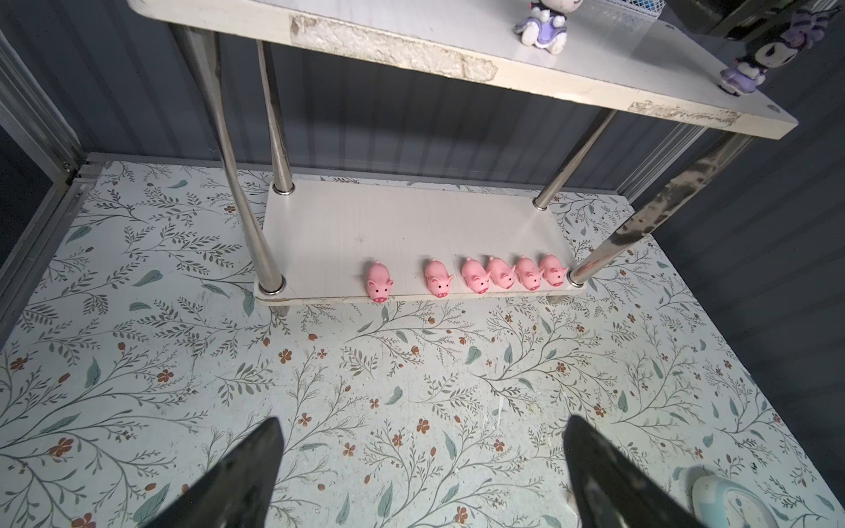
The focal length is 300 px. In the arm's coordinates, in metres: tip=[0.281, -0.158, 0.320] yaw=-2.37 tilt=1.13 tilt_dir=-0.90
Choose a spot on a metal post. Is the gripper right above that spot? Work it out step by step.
Metal post: at (198, 42)
Where the gripper would land: (358, 485)
Gap right in the image: about -0.122 m
Gap up in the image: about 0.162 m
Image right, in the arm's axes = (cos(yaw), sin(yaw)) = (cos(-2.37), sin(-2.37)) = (-0.717, -0.697)
Image up, in the arm's axes = (-sin(yaw), cos(yaw)) = (0.697, -0.717)
Move = gap right * image right + gap up * image up = -0.122 * (-0.717, -0.697) + 0.162 * (0.697, -0.717) = (0.200, -0.031) m
Target = tip + move = (0.281, -0.158) + (0.200, -0.031) = (0.481, -0.189) m
Distance to move = sqrt(0.200^2 + (-0.031)^2) = 0.202 m
Lined up (within 0.02 m)? 0.202 >= 0.02, so no
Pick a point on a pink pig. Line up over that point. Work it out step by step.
Pink pig: at (380, 283)
Where the gripper would land: (358, 485)
Gap right in the image: about -0.003 m
Gap up in the image: about 0.192 m
Image right, in the arm's axes = (cos(yaw), sin(yaw)) = (cos(-2.37), sin(-2.37)) = (-0.717, -0.697)
Image up, in the arm's axes = (-sin(yaw), cos(yaw)) = (0.697, -0.717)
Move = gap right * image right + gap up * image up = -0.003 * (-0.717, -0.697) + 0.192 * (0.697, -0.717) = (0.136, -0.136) m
Target = tip + move = (0.281, -0.158) + (0.136, -0.136) = (0.417, -0.294) m
Distance to move = sqrt(0.136^2 + (-0.136)^2) = 0.192 m
Lined up already (within 0.02 m)? 0.192 >= 0.02, so no
